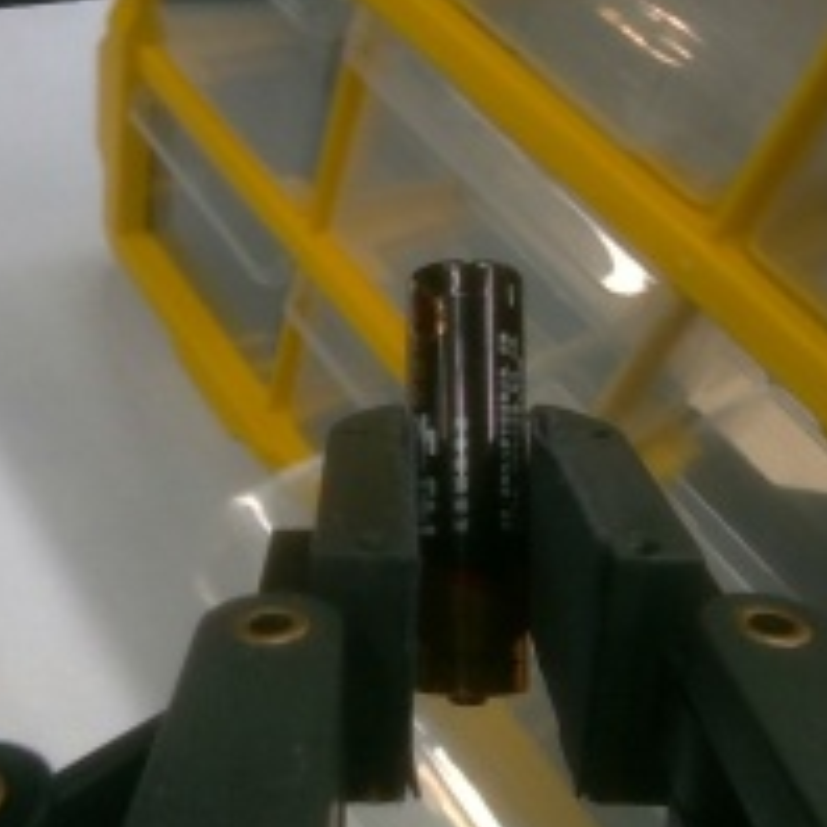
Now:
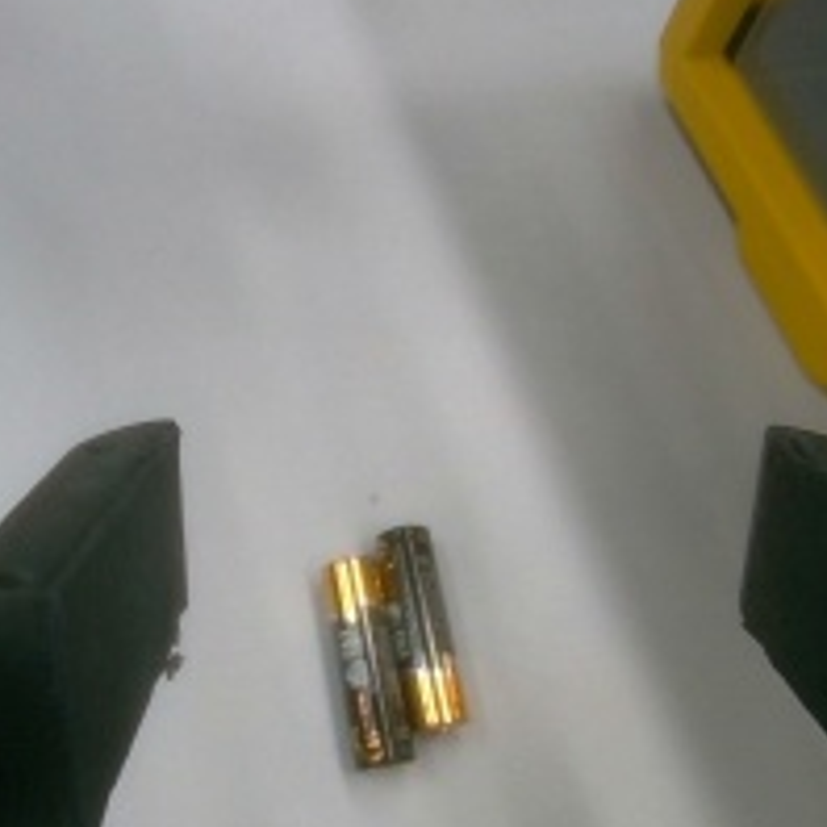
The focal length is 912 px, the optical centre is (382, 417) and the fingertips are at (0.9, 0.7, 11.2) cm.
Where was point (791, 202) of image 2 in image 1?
[197, 320]
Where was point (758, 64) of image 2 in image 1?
[170, 233]
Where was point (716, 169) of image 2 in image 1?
[153, 306]
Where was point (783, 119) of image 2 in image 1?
[186, 267]
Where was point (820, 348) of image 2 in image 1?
[226, 411]
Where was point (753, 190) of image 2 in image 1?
[172, 316]
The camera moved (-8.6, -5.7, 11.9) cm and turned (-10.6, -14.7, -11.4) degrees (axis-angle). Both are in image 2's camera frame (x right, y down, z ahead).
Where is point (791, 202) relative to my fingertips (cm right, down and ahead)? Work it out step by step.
Same point in image 1: (197, 320)
Lens distortion: small
Corrected for the turn = (197, 320) rotated by (10.6, 14.7, 11.4) degrees = (471, 135)
Parallax in x = 471 - 791 = -320 px
Pixels from centre = 471 - 382 = 89 px
Depth = (focal length * move right - pixels from centre * move ahead) / parallax = (912 * (-8.6) - 89 * 11.9) / (-320) = (-7843.2 - 1059.1) / (-320) = -8902.3 / (-320) = 27.8 cm
Right of the camera = (x - centre x) * depth / focal length = (791 - 382) * 27.8 / 912 = 12.5 cm
Down from the camera = (y - centre y) * depth / focal length = (202 - 417) * 27.8 / 912 = -6.6 cm
From the fingertips = (right, down, depth) - fingertips = (12.5, -6.6, 27.8) - (0.9, 0.7, 11.2) = (11.6, -7.3, 16.6) cm
If I closed now, would that point be between the fingertips? no
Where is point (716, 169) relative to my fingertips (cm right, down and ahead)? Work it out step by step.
Same point in image 1: (153, 306)
Lens distortion: small
Corrected for the turn = (153, 306) rotated by (10.6, 14.7, 11.4) degrees = (430, 113)
Parallax in x = 430 - 716 = -286 px
Pixels from centre = 430 - 382 = 48 px
Depth = (focal length * move right - pixels from centre * move ahead) / parallax = (912 * (-8.6) - 48 * 11.9) / (-286) = (-7843.2 - 571.2) / (-286) = -8414.4 / (-286) = 29.4 cm
Right of the camera = (x - centre x) * depth / focal length = (716 - 382) * 29.4 / 912 = 10.8 cm
Down from the camera = (y - centre y) * depth / focal length = (169 - 417) * 29.4 / 912 = -8.0 cm
From the fingertips = (right, down, depth) - fingertips = (10.8, -8.0, 29.4) - (0.9, 0.7, 11.2) = (9.9, -8.7, 18.2) cm
If I closed now, would that point be between the fingertips? no
